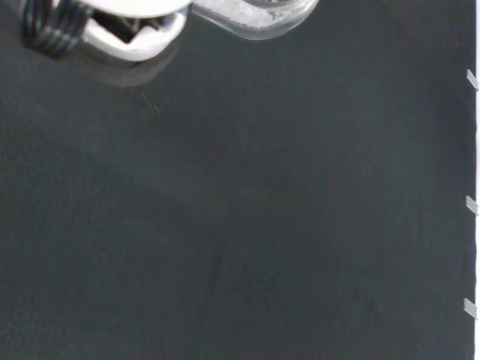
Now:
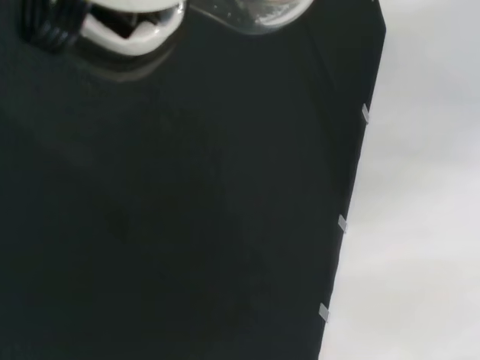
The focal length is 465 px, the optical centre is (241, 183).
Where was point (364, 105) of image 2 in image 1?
[468, 71]
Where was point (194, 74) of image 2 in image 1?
[262, 75]
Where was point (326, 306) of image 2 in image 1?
[472, 301]
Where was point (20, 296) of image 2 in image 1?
[125, 327]
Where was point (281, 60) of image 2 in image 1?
[358, 42]
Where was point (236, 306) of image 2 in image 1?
[362, 313]
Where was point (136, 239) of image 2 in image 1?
[233, 254]
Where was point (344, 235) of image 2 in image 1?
[477, 218]
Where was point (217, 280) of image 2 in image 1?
[333, 286]
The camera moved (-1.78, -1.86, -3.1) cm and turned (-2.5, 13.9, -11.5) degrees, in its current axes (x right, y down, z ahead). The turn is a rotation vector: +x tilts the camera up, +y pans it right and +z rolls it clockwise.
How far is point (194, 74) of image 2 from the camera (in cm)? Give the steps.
In image 1: (262, 75)
Lens distortion: small
Without the rotation = (262, 75) rotated by (2.5, -13.9, 11.5) degrees = (172, 47)
Shift in y = 47 - 74 = -27 px
Pixels from centre = 47 - 183 = -136 px
Depth = (focal length * move down - pixels from centre * move ahead) / shift = (465 * (-1.86) - (-136) * (-3.1)) / (-27) = (-864.9 - 421.6) / (-27) = -1286.5 / (-27) = 47.6 cm
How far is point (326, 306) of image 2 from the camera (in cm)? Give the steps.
In image 1: (472, 301)
Lens distortion: small
Without the rotation = (472, 301) rotated by (2.5, -13.9, 11.5) degrees = (320, 301)
Shift in x = 320 - 326 = -6 px, too small to triangulate
Estimated depth ~ 81.3 cm
